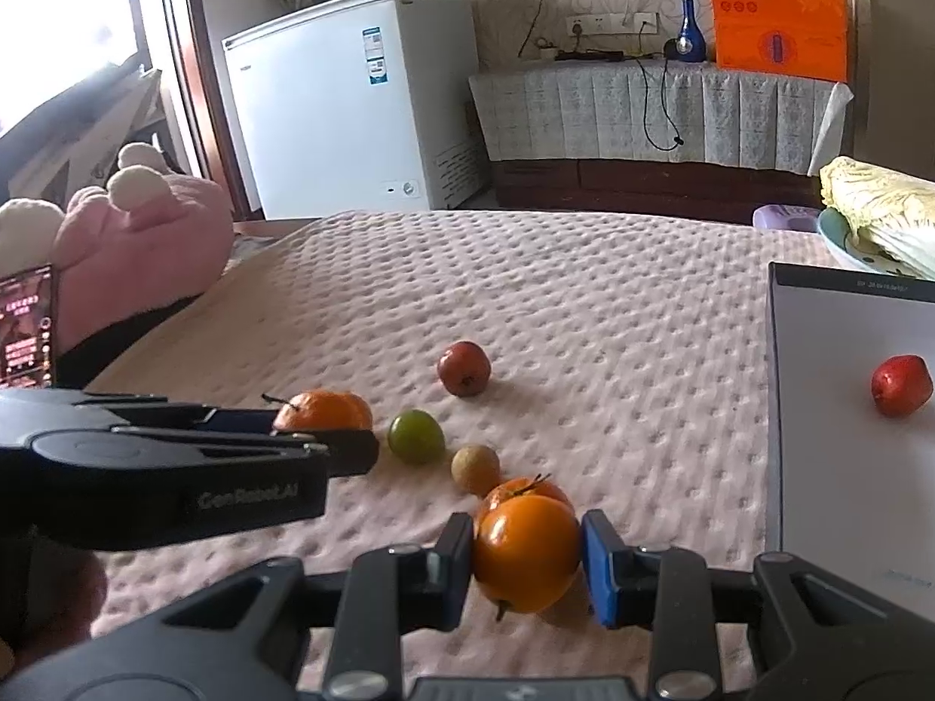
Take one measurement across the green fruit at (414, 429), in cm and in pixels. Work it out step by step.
True size ≈ 2.9 cm
Edges: (412, 409), (419, 466)
Apparent size = √((419 − 412)² + (466 − 409)²) = 57 px
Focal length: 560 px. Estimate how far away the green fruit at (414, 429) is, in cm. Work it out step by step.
Distance from the camera = focal length × true size / apparent size = 560 × 2.9 / 57 = 28.5 cm
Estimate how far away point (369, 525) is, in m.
0.256
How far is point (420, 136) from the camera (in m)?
1.709
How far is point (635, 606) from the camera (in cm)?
9.5
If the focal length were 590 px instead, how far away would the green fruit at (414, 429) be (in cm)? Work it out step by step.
Distance from the camera = focal length × true size / apparent size = 590 × 2.9 / 57 = 30.0 cm
